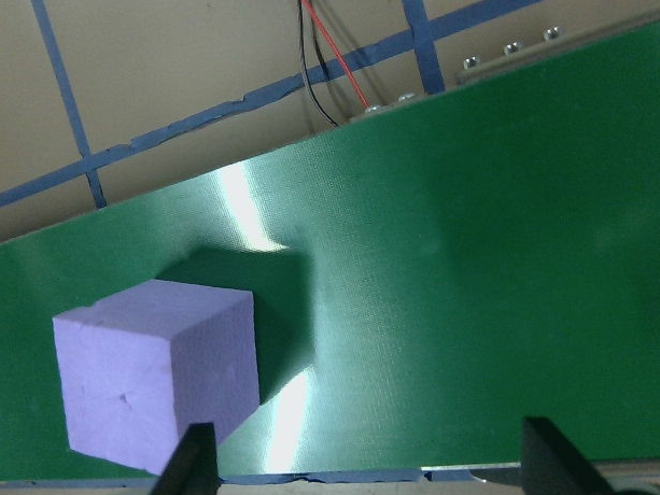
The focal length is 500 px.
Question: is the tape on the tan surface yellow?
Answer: No, the tape is blue

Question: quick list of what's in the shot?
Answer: A light purple foam block on a green belt, red and black wires, blue tape on a tan surface, some metal bolts, and dark gripper tips.

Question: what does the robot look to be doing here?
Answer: Probably picking a block off a conveyor

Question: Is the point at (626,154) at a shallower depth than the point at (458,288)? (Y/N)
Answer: Y.

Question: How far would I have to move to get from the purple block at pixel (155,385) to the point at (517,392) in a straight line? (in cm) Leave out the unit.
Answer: 14.0

